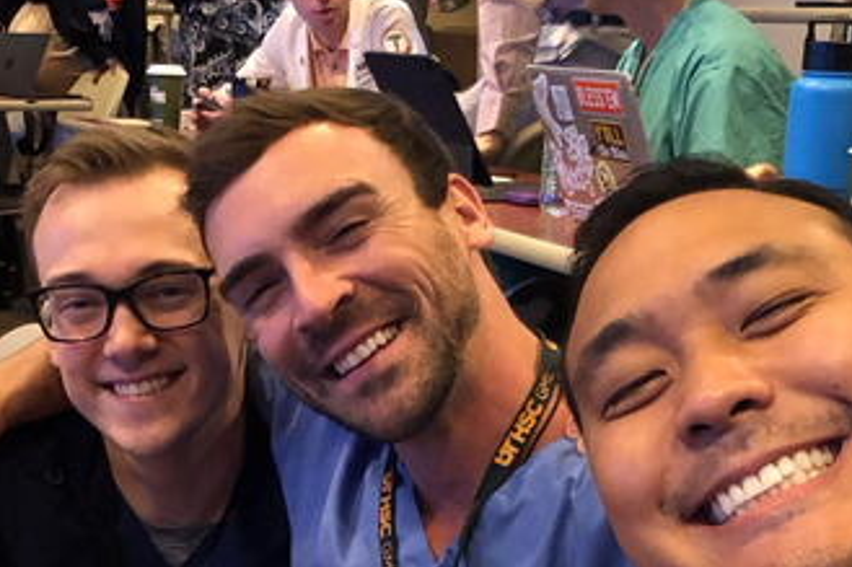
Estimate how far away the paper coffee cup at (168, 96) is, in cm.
357.0
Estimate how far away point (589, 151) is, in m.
2.605
